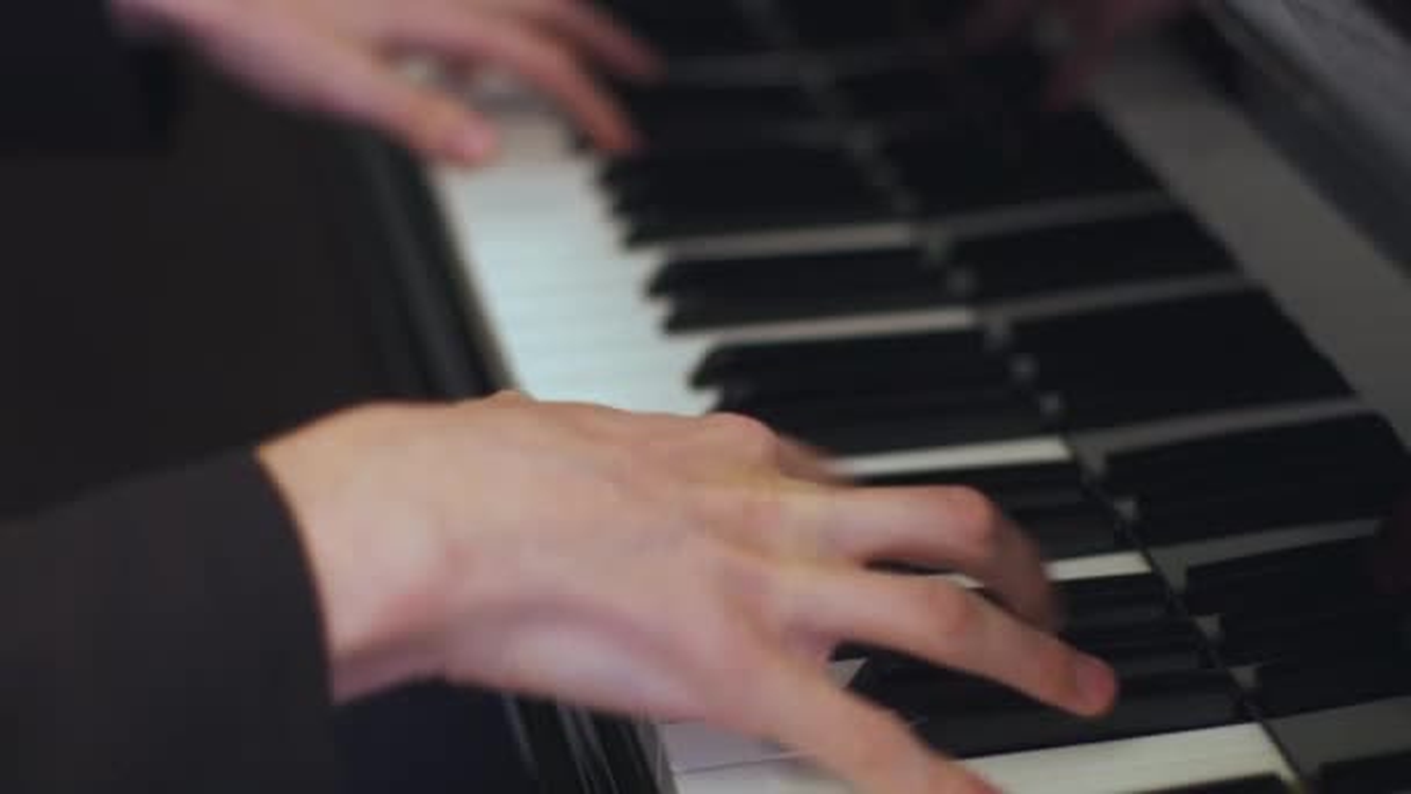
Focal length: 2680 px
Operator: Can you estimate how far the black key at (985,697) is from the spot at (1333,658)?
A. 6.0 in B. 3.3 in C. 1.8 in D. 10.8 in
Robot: B. 3.3 in
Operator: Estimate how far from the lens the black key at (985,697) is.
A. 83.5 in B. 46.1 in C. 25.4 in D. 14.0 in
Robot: C. 25.4 in
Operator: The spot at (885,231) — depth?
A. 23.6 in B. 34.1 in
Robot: B. 34.1 in
